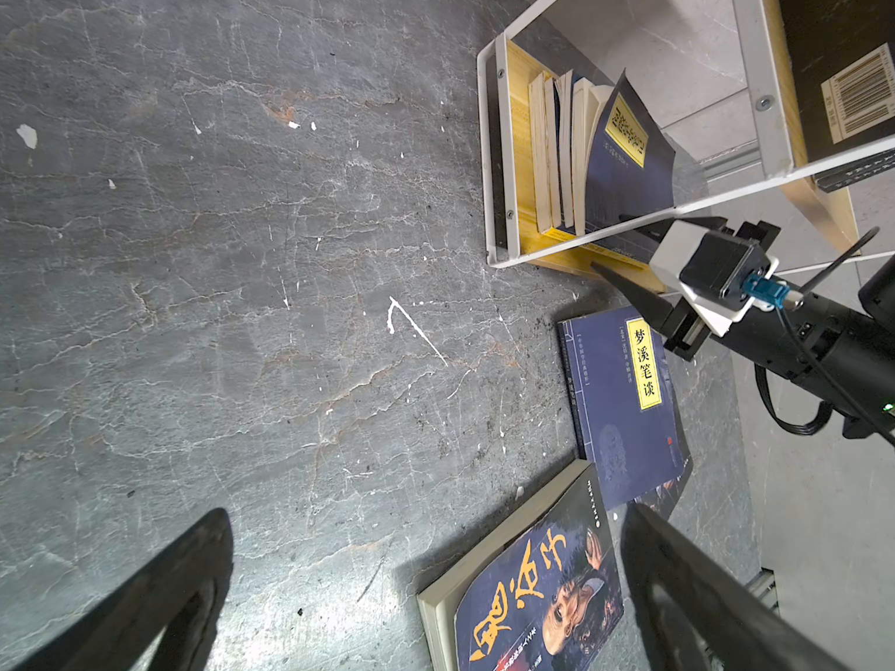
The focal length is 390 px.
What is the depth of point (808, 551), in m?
0.68
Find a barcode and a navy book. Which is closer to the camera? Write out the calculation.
Barcode: at (864, 99), depth ~ 21.5 cm
Navy book: at (619, 379), depth ~ 41.6 cm
Compare the depths: 21.5 < 41.6
Answer: barcode
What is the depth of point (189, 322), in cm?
20.7
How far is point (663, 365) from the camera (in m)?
0.44
